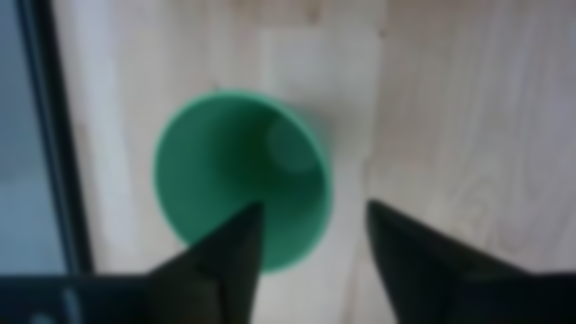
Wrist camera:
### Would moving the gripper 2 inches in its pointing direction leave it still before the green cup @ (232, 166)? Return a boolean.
true

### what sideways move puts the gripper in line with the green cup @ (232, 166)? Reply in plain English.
The horizontal offset in the image from the tool tip to the green cup @ (232, 166) is 1.8 inches left.

